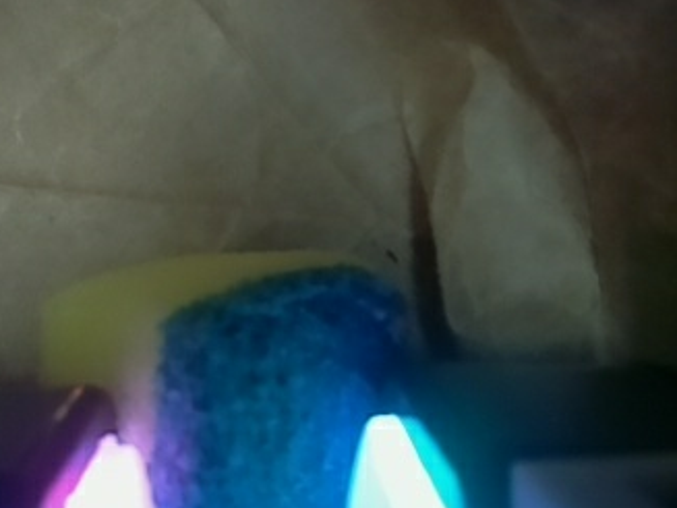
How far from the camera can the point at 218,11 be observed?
78mm

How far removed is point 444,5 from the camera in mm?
76

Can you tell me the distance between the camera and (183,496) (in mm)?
74

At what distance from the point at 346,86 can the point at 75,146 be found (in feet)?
0.107

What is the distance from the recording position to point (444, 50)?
0.078m

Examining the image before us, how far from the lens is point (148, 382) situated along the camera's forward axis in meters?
0.073

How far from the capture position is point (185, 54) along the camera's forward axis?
0.077 metres

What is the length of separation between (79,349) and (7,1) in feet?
0.130

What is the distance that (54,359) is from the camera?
0.072 meters

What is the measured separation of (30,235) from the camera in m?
0.071

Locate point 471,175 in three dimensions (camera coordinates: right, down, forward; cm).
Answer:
(1.5, -0.9, 8.0)

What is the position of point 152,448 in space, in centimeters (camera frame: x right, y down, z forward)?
(-2.0, 2.1, 7.3)

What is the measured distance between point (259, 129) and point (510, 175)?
0.095ft

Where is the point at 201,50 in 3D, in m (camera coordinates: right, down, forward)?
(-0.016, -0.024, 0.078)

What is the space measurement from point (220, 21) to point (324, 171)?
0.022 meters

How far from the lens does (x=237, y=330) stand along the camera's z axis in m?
0.074

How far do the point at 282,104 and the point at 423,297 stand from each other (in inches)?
1.14
